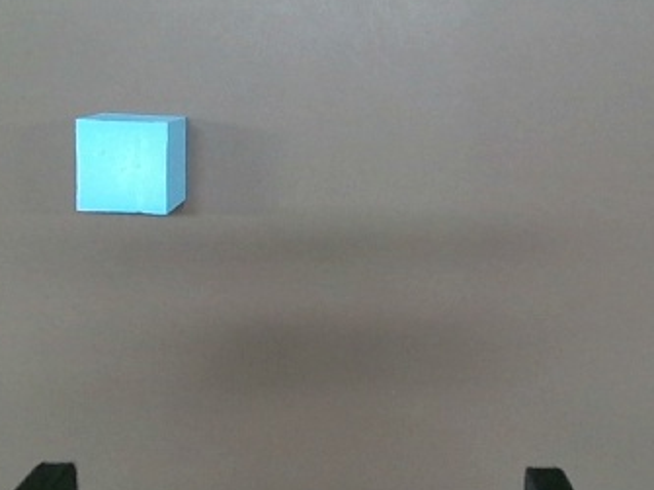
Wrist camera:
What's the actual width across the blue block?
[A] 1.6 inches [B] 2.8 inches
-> [B]
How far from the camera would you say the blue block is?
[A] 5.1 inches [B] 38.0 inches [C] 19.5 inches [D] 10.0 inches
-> [C]
